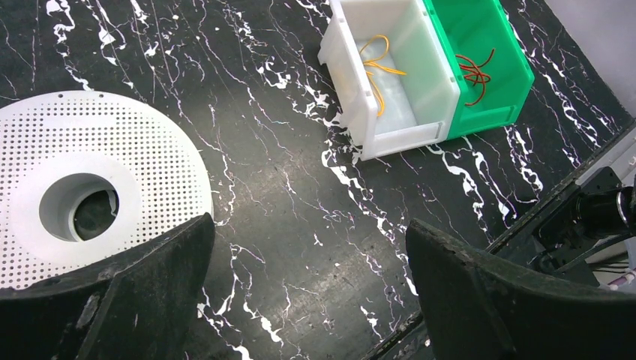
- Does the spool @ (169, 172) appear on the left or right relative to the tool tip?
[A] left
[B] right
- [A]
- How far in the gripper's pointing direction does the spool @ (169, 172) lie beyond the fingertips?
[A] 10.0 cm
[B] 5.6 cm
- [A]
